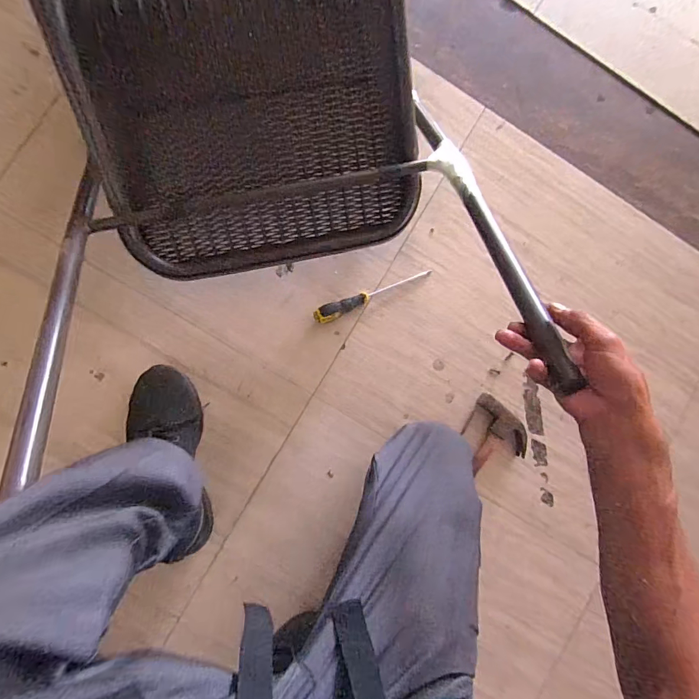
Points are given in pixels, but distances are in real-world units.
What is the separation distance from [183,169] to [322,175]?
0.190 m

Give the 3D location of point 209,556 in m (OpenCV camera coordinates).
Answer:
(-0.216, 0.320, 0.625)

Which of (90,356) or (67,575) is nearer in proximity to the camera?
(67,575)

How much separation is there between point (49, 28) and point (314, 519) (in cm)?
69.5

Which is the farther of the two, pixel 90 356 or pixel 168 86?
pixel 90 356

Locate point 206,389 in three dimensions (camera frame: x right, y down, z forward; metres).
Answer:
(-0.223, 0.062, 0.631)

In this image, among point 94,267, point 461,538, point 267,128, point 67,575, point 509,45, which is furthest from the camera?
point 509,45

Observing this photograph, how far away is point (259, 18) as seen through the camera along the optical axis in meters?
0.503

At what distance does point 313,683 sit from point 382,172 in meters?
0.616

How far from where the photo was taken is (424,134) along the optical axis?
0.607 meters

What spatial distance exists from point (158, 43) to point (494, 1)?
0.584 meters

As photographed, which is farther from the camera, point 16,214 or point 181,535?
point 16,214

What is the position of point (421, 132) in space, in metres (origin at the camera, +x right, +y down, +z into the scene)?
(0.107, -0.324, 0.604)

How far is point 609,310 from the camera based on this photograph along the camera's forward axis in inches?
29.22

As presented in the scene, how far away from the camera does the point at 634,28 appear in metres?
0.763

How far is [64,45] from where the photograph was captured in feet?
1.431

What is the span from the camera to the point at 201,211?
574 millimetres

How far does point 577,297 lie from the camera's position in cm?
73.7

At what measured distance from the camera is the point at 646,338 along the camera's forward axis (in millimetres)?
728

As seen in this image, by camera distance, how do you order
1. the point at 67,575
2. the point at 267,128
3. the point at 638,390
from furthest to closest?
the point at 267,128
the point at 638,390
the point at 67,575

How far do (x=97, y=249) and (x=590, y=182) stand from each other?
84.9cm

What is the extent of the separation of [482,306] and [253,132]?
440 mm

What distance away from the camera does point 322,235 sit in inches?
24.29
